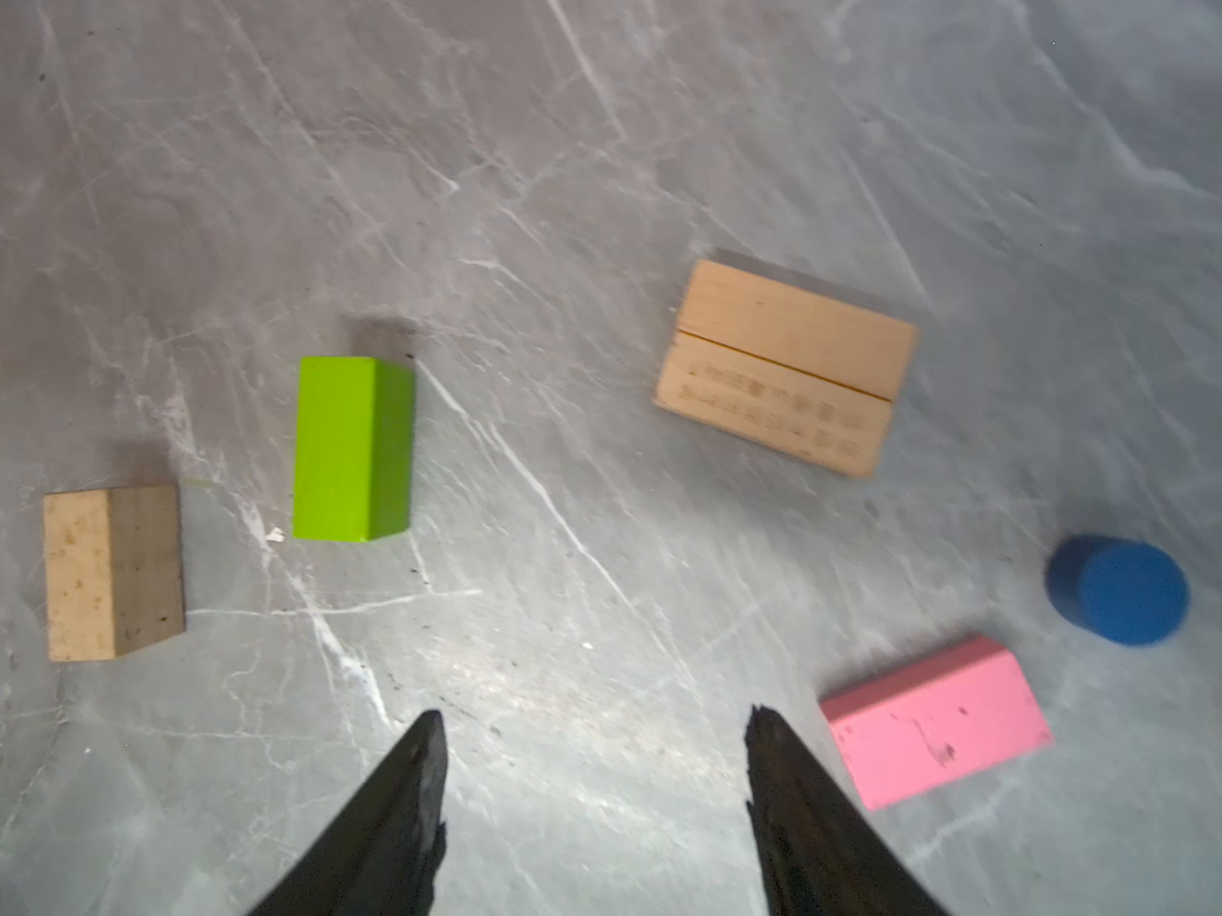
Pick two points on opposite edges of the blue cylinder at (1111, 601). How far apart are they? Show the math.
True size ≈ 2.9 cm
Edges: (1098, 635), (1136, 540)
Size in the image = √((1136 - 1098)² + (635 - 540)²) = 102 px
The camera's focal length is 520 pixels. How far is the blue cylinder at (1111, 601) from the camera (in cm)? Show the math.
Depth = focal length · true size / size in the image = 520 · 2.9 / 102 = 14.8 cm
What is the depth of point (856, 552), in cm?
18.2
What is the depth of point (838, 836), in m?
0.064
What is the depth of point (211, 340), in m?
0.222
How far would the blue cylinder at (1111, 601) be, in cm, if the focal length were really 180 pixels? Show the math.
Depth = focal length · true size / size in the image = 180 · 2.9 / 102 = 5.1 cm
